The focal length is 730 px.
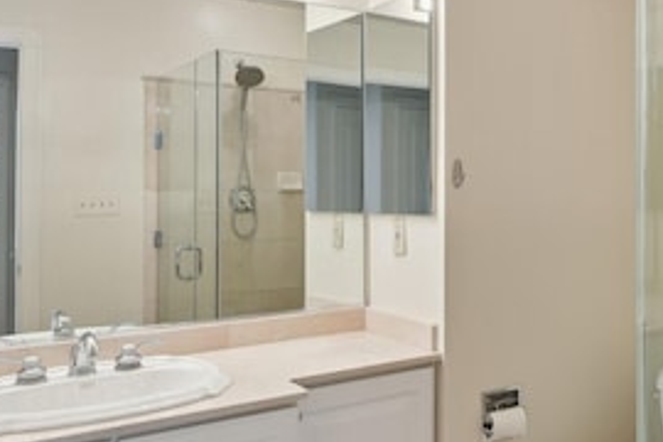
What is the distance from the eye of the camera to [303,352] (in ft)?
7.47

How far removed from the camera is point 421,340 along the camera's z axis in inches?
88.2

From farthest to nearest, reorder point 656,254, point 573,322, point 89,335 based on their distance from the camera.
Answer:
point 573,322 > point 89,335 > point 656,254

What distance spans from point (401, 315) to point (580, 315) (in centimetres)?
64

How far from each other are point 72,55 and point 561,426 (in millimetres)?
1891

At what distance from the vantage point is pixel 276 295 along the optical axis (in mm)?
2467

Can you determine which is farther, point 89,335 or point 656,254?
point 89,335

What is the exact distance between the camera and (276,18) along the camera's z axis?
2451 mm

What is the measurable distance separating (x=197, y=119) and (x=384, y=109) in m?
0.57

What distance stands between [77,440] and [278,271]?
0.93 meters

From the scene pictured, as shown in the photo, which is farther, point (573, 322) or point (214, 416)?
point (573, 322)

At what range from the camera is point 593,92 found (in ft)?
8.06

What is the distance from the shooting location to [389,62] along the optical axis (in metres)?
2.39

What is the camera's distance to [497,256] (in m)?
2.28

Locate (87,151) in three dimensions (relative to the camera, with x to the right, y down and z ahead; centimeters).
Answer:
(-65, -20, 222)

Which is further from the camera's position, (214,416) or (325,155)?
(325,155)

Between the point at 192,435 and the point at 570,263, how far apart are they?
135 centimetres

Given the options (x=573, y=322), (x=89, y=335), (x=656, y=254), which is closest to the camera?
(x=656, y=254)

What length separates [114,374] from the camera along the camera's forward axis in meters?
2.02

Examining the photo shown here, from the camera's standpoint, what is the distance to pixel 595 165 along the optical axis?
2.47 metres

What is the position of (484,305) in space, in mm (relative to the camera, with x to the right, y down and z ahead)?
(487, 267, 2258)

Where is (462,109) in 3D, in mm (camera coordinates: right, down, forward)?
(408, -344, 2211)

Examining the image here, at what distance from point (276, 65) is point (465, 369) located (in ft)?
3.75
